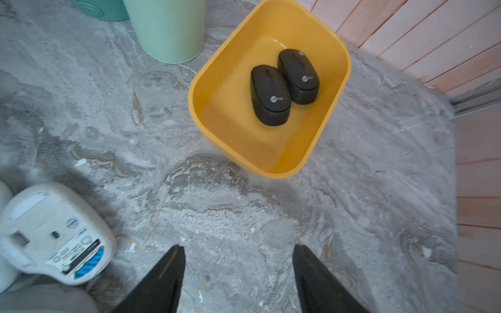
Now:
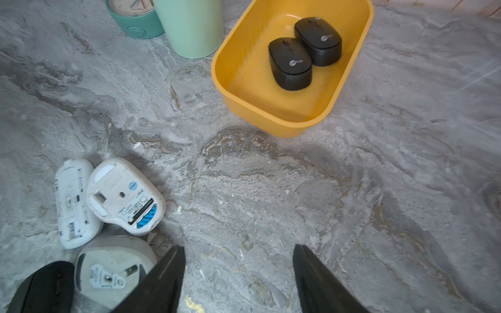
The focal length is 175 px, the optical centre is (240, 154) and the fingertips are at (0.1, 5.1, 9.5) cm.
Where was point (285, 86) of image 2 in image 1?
[262, 119]
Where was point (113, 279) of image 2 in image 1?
out of view
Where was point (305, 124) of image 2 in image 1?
[281, 176]
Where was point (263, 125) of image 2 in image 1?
[237, 162]
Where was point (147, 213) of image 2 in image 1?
[90, 258]
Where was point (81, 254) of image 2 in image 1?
out of view
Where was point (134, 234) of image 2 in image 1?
[70, 285]
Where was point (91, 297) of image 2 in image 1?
out of view
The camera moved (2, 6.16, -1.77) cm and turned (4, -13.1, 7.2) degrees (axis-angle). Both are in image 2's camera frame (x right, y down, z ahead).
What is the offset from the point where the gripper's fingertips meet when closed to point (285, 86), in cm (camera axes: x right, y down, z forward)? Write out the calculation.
In image 1: (262, 119)
Lens distortion: small
Corrected for the turn = (262, 119) rotated by (-4, 13.1, -7.2) degrees = (300, 125)
Parallax in y = 125 - 86 = 39 px
Pixels from centre = 125 - 154 = -29 px
Depth = (focal length * move down - pixels from centre * move ahead) / parallax = (175 * 6.16 - (-29) * (-1.77)) / 39 = (1078 - 51.33) / 39 = 1026.67 / 39 = 26.3 cm
Right of the camera ≈ 6.8 cm
Down from the camera ≈ -9.5 cm
Offset = (right, down, depth) - fingertips = (6.8, -9.5, 26.3) - (0.1, 5.1, 9.5) = (6.7, -14.6, 16.8) cm
Between the fingers? no
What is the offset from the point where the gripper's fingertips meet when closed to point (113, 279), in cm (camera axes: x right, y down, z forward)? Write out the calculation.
In image 1: out of view, so can't triangulate
Estimated depth ≈ 19.1 cm
Right of the camera ≈ -13.8 cm
Down from the camera ≈ 12.8 cm
Offset = (right, down, depth) - fingertips = (-13.8, 12.8, 19.1) - (0.1, 5.1, 9.5) = (-13.9, 7.7, 9.6) cm
Between the fingers? no
